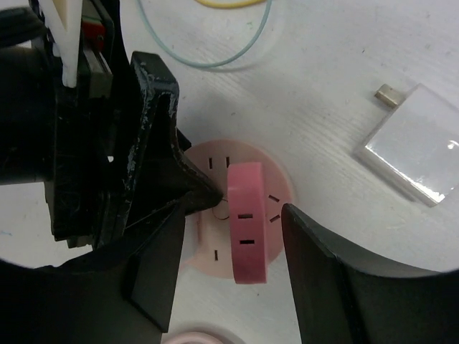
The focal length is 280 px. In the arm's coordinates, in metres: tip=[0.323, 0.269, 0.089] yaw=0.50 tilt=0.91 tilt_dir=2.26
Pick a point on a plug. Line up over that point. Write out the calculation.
Plug: pixel (250, 247)
Where the gripper would land: (232, 210)
Gap right in the picture: about 0.011 m
Gap up in the picture: about -0.017 m
Picture right, in the arm's axes = (cos(yaw), sin(yaw)) = (cos(0.50), sin(0.50)) = (0.878, 0.479)
Picture up, in the arm's axes = (-sin(yaw), cos(yaw)) = (-0.479, 0.878)
Move = gap right * picture right + gap up * picture up = 0.011 * (0.878, 0.479) + (-0.017) * (-0.479, 0.878) = (0.018, -0.010) m
Target = tip + move = (0.323, 0.269) + (0.018, -0.010) = (0.341, 0.259) m
Length of the move = sqrt(0.018^2 + (-0.010)^2) = 0.021 m
Already lined up (within 0.02 m)? 0.021 >= 0.02, so no
